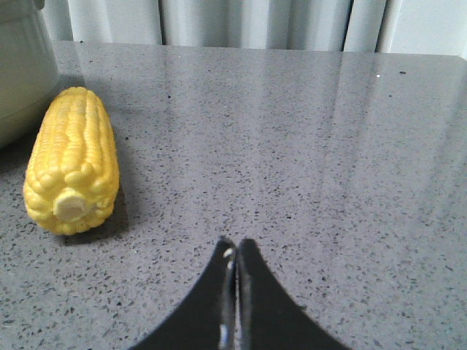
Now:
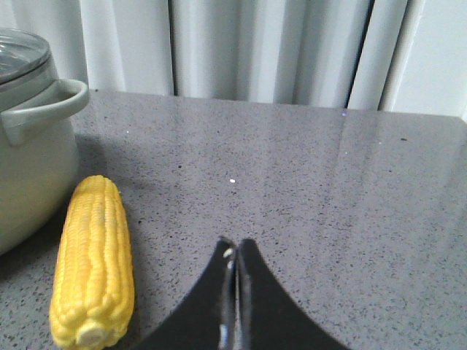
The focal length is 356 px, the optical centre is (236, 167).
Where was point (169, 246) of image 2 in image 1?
[159, 156]
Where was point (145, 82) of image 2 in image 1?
[132, 31]
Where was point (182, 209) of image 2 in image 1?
[171, 128]
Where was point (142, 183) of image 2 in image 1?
[129, 109]
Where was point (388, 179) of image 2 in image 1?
[389, 102]
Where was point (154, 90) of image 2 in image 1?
[141, 41]
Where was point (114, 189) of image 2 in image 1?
[97, 99]
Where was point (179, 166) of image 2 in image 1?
[169, 96]
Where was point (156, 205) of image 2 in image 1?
[144, 126]
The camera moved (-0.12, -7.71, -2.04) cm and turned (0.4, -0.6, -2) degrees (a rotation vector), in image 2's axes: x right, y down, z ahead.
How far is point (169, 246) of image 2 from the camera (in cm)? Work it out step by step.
In image 1: (159, 156)
Lens distortion: small
Without the rotation = (159, 156) rotated by (-0.4, 0.6, 2) degrees = (163, 156)
Parallax in y = 156 - 246 = -90 px
Pixels from centre = 156 - 167 = -11 px
Depth = (focal length * move down - pixels from centre * move ahead) / parallax = (356 * (-7.71) - (-11) * (-2.04)) / (-90) = (-2744.76 - 22.44) / (-90) = -2767.2 / (-90) = 30.7 cm
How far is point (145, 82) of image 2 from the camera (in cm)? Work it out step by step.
In image 1: (132, 31)
Lens distortion: small
Without the rotation = (132, 31) rotated by (-0.4, 0.6, 2) degrees = (141, 31)
Parallax in y = 31 - 82 = -51 px
Pixels from centre = 31 - 167 = -136 px
Depth = (focal length * move down - pixels from centre * move ahead) / parallax = (356 * (-7.71) - (-136) * (-2.04)) / (-51) = (-2744.76 - 277.44) / (-51) = -3022.2 / (-51) = 59.3 cm
